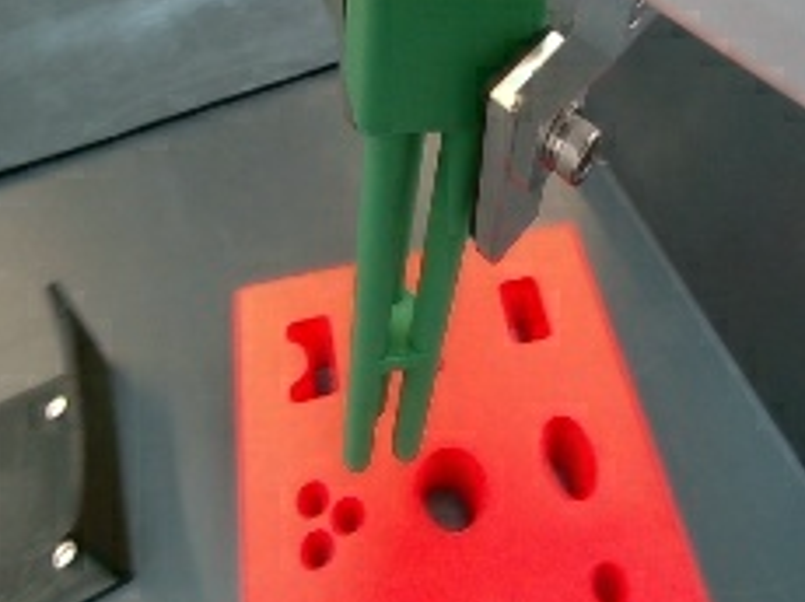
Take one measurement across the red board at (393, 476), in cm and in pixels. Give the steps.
Physical size ≈ 23.2 cm
Opposite edges: (239, 481), (659, 468)
Apparent size = √((659 − 239)² + (481 − 468)²) = 420 px
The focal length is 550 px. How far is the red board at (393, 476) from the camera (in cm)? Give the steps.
Depth = focal length × physical size / apparent size = 550 × 23.2 / 420 = 30.4 cm
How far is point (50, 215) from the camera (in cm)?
43.8
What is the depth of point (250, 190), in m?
0.454
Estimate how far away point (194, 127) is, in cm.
48.5
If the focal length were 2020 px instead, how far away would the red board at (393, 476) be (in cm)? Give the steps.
Depth = focal length × physical size / apparent size = 2020 × 23.2 / 420 = 111.6 cm
